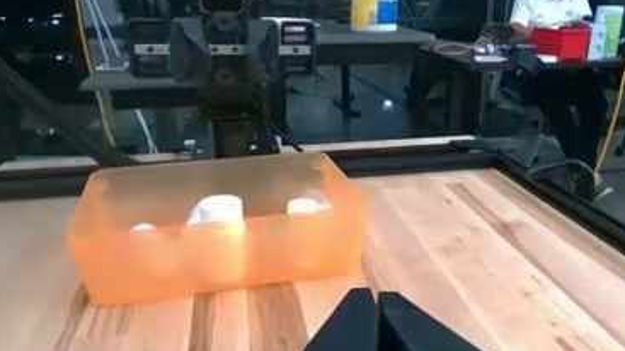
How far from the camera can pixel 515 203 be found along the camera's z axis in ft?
2.143

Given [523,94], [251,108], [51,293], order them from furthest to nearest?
[523,94] > [251,108] > [51,293]

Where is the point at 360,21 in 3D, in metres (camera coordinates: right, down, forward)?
(0.110, -0.349, 1.286)

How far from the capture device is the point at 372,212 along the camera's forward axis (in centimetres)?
64.3

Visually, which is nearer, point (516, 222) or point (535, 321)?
point (535, 321)

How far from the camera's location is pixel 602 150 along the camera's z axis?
289.4 centimetres

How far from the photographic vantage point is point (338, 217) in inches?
18.71

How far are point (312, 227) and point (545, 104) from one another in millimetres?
2903

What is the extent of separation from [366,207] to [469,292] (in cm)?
11.4

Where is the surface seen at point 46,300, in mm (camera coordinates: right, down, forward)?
(-225, 107, 466)

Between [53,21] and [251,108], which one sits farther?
[53,21]

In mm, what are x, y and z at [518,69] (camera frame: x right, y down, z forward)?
(851, -436, 2285)

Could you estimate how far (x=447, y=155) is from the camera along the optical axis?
792 mm

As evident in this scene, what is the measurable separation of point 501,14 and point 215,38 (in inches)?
139.01

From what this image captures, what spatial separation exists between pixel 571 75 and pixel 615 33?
0.494m

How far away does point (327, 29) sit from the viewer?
132.6 cm

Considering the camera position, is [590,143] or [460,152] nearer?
[460,152]

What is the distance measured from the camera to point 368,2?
126.3 cm

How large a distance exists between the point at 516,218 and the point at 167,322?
1.285 feet

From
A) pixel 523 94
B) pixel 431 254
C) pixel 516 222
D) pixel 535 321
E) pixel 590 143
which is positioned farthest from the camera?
pixel 523 94

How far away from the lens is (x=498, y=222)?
1.984 feet

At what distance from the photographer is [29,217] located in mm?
649

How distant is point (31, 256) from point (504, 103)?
3.260m
